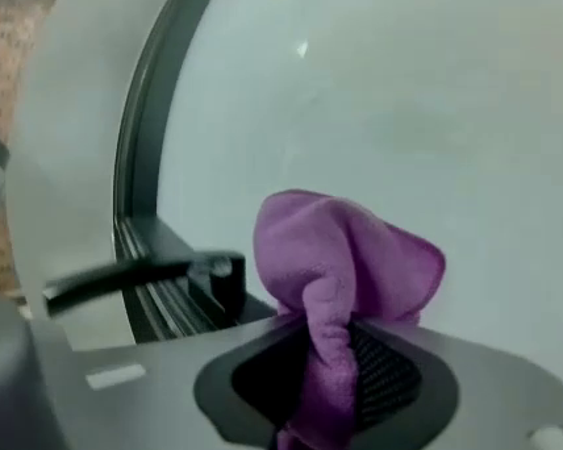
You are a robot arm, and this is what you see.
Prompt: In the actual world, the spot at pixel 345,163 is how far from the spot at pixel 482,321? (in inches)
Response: Roughly 6.1 inches.

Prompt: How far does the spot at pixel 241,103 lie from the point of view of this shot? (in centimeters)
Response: 23.3 centimeters or so.

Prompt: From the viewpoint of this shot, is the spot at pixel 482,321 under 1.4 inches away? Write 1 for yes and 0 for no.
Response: 0

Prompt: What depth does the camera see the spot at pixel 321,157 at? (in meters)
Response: Close to 0.160 meters.

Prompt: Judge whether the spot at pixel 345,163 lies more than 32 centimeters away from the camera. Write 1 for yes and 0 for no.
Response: 0

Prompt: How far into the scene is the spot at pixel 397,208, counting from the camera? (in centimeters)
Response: Around 12.0 centimeters.

